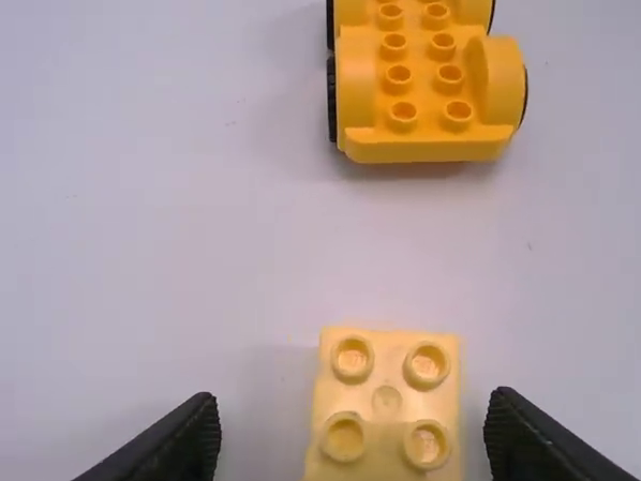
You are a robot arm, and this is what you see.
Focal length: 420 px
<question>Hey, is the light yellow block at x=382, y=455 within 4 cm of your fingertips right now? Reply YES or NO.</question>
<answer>YES.</answer>
